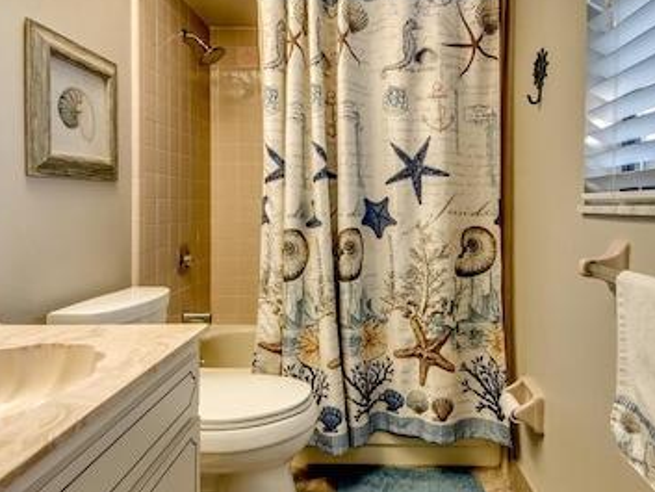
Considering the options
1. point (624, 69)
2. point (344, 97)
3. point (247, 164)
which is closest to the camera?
point (624, 69)

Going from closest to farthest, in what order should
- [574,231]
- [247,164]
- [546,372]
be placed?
1. [574,231]
2. [546,372]
3. [247,164]

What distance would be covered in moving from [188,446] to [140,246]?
1.05 metres

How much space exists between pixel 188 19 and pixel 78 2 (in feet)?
2.80

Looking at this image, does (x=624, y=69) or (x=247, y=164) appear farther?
(x=247, y=164)

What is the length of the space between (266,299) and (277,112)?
0.73 meters

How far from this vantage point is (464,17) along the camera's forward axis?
5.20 feet

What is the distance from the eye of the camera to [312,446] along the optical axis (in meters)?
1.80

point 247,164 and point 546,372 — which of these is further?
point 247,164

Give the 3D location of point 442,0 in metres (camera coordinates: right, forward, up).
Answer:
(0.46, 1.58, 0.96)

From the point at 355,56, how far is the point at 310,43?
176 mm

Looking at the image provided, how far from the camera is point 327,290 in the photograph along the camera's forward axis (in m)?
1.68

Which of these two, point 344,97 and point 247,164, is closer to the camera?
point 344,97

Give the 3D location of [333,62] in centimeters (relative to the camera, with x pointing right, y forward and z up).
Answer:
(3, 168, 74)

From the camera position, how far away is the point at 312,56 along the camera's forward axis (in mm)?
1620

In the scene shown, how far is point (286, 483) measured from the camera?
1520 millimetres

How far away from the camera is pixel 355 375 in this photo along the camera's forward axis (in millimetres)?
1722

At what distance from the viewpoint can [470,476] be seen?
1.76 meters

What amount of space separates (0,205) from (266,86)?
912mm

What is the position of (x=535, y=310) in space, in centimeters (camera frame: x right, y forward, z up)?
(71, 145, -21)

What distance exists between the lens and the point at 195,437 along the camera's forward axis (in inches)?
43.1

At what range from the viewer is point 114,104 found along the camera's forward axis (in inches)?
65.8

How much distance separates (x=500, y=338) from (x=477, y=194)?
0.56m
